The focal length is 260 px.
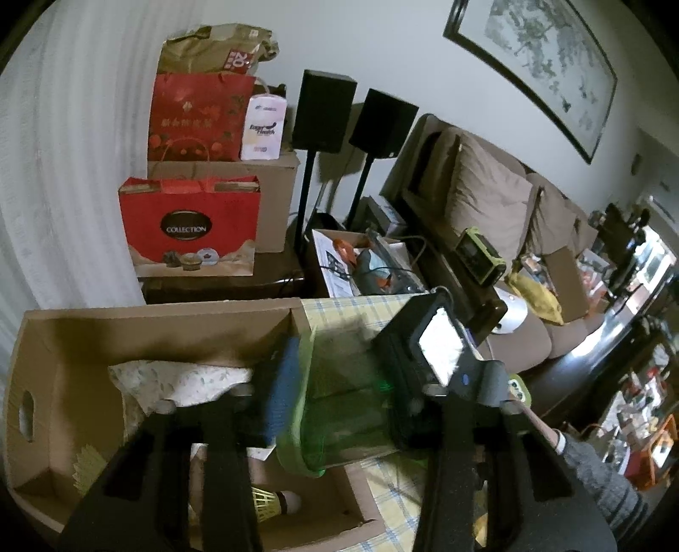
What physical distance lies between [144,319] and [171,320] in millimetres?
30

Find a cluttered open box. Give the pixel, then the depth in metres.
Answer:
(364,263), 0.747 metres

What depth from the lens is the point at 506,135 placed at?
100.6 centimetres

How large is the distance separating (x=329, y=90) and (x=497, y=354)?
0.884 m

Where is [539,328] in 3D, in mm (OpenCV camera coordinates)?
(838, 228, 834)

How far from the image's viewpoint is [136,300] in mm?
412

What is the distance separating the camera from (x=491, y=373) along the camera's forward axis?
182 millimetres

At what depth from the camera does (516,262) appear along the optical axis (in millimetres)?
1005

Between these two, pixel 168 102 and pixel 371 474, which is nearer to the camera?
pixel 371 474

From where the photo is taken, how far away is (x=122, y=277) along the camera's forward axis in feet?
1.166

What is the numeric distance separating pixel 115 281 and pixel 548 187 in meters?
1.808

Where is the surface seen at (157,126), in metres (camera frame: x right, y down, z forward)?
(-0.384, -0.314, 0.395)

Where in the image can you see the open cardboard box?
(63, 339)

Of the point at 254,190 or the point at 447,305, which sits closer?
the point at 447,305

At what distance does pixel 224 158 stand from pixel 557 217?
1.645m

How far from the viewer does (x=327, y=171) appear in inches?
39.90

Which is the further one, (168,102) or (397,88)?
(397,88)

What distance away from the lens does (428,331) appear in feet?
0.553

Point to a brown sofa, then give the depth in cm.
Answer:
[487, 204], 86.4 cm

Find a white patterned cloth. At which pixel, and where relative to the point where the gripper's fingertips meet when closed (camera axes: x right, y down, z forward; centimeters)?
(178, 377), offset (-17.4, 7.9, 10.2)

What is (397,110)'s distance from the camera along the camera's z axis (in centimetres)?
69.1

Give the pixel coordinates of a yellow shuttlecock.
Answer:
(271, 499)
